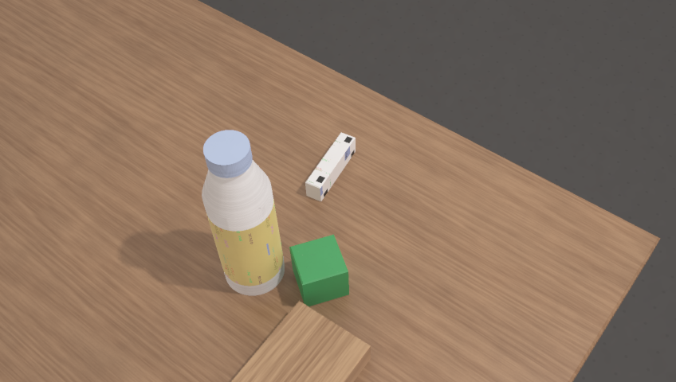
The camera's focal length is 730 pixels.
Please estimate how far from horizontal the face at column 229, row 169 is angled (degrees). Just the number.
89
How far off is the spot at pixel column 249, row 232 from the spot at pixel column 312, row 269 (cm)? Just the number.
6.3
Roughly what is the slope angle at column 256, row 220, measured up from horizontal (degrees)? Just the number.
90
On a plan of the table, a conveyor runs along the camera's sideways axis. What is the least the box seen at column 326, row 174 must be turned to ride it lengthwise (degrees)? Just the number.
62
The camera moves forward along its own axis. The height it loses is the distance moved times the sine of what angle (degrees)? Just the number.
52
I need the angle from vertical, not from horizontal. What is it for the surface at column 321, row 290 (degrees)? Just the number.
0
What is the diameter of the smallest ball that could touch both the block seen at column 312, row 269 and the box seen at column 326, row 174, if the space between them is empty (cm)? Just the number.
5.9
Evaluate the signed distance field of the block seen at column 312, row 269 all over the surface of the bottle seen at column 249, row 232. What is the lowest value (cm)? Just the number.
0.7
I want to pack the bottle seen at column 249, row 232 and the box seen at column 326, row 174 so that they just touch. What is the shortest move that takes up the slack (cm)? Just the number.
5.9
